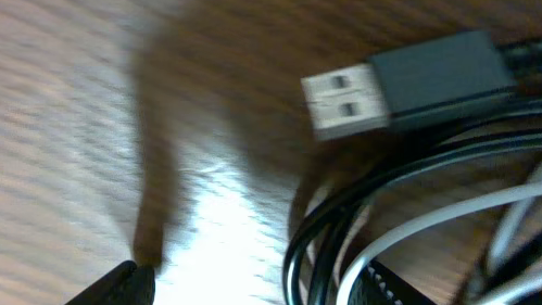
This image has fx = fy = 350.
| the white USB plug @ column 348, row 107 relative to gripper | Right: 18 mm; up: 53 mm; back: 12 mm. |
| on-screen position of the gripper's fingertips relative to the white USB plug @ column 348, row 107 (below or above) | Below. |
